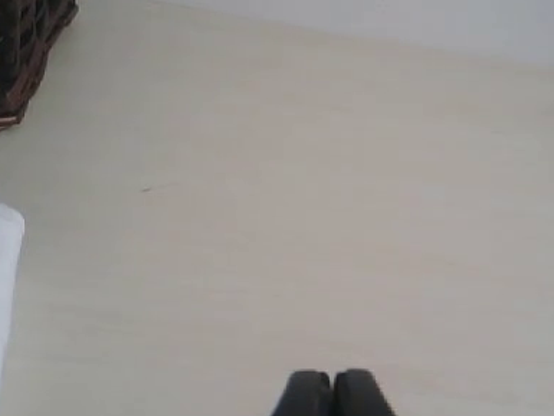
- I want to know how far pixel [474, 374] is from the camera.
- 0.351 m
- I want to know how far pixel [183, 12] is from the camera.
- 0.659 m
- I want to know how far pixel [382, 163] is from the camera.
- 0.501 m
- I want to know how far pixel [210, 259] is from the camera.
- 0.391 m
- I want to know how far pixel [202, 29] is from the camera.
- 0.636 m
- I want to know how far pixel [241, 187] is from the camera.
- 0.451 m
